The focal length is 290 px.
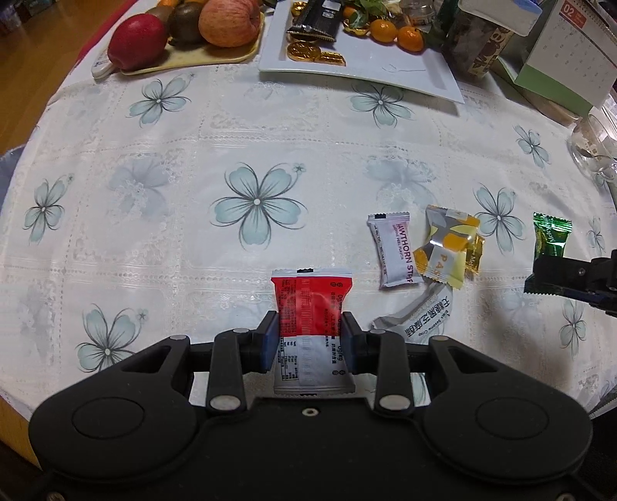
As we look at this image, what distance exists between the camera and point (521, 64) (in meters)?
0.28

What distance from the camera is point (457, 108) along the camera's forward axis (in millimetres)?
304

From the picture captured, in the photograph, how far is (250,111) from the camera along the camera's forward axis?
262 mm

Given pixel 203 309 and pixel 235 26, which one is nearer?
pixel 203 309

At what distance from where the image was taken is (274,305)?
0.21 metres

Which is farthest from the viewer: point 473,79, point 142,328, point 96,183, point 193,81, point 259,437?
point 473,79

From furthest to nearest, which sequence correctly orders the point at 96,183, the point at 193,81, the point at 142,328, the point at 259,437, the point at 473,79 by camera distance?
the point at 473,79 → the point at 193,81 → the point at 96,183 → the point at 142,328 → the point at 259,437

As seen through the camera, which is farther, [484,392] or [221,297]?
[221,297]

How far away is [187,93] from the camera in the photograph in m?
0.26

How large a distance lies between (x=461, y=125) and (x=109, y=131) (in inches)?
16.22

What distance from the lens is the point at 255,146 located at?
251mm

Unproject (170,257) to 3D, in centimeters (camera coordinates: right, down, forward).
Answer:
(-11.5, 0.5, 21.4)

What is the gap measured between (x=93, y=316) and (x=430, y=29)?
0.53 meters

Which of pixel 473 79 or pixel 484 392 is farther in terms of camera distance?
pixel 473 79

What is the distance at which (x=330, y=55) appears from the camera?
0.28 metres

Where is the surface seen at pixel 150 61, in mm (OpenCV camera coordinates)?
(-203, -240, 261)

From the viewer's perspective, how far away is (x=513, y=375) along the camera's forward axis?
0.06 meters

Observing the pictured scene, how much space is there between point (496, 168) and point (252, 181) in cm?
27.8

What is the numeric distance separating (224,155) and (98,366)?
22.1 cm

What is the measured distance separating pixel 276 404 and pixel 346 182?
0.709 ft

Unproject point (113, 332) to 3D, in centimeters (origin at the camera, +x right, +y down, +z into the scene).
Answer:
(-16.4, 6.7, 19.0)

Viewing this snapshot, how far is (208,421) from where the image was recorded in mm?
53
